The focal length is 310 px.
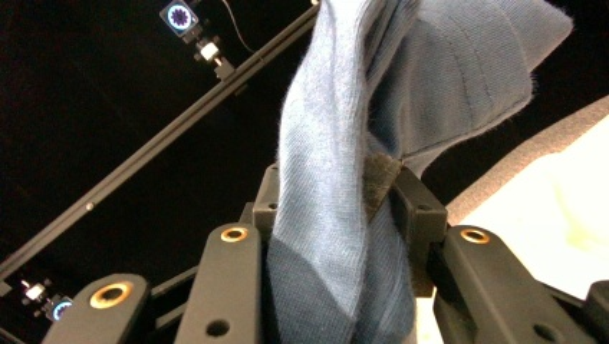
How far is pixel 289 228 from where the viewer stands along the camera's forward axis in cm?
7.5

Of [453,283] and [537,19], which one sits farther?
[537,19]

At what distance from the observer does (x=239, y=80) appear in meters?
0.83

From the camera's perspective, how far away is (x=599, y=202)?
0.771 feet

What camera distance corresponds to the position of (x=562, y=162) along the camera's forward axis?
24.1 cm

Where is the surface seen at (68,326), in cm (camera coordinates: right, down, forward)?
(-3.8, 2.5, 5.1)

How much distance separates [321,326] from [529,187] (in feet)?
0.87

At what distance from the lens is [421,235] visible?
77 millimetres

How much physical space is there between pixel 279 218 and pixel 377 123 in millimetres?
40

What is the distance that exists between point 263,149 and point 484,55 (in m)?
0.85

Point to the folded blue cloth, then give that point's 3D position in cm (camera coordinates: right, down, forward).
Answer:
(338,215), at (0.8, 1.0, 7.1)

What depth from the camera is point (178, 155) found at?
2.937ft

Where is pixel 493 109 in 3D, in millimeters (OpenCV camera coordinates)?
(60, -20, 98)

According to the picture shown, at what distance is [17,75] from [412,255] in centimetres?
110.3

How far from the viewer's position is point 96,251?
961 millimetres

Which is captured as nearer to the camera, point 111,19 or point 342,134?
point 342,134

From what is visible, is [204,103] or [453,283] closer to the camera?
[453,283]

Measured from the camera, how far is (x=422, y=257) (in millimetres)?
79
